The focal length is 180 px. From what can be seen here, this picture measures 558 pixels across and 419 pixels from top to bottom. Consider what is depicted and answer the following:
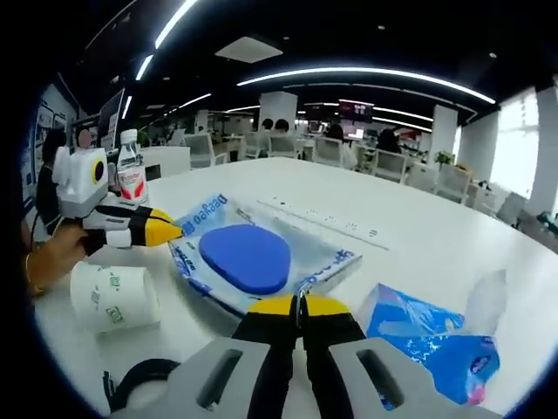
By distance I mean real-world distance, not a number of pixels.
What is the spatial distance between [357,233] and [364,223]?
0.158ft

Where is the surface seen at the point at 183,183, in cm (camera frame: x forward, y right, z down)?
(50.2, -35.4, -9.3)

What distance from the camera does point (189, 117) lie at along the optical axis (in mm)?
4412

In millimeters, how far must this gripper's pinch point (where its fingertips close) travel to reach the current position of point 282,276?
35

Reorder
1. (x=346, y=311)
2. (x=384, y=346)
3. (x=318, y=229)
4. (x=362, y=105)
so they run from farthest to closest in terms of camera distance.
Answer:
(x=362, y=105) > (x=318, y=229) > (x=346, y=311) > (x=384, y=346)

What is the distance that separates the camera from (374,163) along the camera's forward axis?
244.8 cm

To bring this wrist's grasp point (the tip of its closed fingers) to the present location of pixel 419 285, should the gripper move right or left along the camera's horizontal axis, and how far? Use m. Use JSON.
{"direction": "right", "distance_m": 0.153}

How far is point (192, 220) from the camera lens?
20.5 centimetres

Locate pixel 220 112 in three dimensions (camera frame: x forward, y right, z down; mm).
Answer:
(4588, -2258, -2997)

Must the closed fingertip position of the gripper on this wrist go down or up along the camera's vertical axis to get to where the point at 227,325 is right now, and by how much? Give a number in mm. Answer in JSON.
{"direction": "down", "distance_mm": 46}

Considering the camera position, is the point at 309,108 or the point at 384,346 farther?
the point at 309,108

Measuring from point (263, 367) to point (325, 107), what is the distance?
405.1 cm

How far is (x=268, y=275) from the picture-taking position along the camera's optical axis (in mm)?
155

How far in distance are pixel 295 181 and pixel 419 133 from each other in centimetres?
554.0

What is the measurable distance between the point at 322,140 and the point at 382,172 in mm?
967

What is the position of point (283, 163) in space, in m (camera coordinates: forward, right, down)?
(0.877, -0.060, -0.239)

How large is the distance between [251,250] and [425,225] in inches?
15.73

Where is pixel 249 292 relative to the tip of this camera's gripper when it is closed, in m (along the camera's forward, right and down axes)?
(0.014, -0.050, 0.011)

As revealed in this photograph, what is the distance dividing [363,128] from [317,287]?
11.510 feet

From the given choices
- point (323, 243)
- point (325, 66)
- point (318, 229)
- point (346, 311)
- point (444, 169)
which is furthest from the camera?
point (325, 66)

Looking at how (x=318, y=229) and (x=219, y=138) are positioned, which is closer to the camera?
(x=318, y=229)

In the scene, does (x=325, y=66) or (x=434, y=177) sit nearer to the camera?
(x=434, y=177)

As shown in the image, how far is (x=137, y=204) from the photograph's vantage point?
224mm

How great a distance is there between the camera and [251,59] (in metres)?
2.925

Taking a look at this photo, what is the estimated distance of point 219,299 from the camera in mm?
128

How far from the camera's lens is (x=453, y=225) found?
1.253 ft

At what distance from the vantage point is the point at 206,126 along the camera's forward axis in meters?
4.627
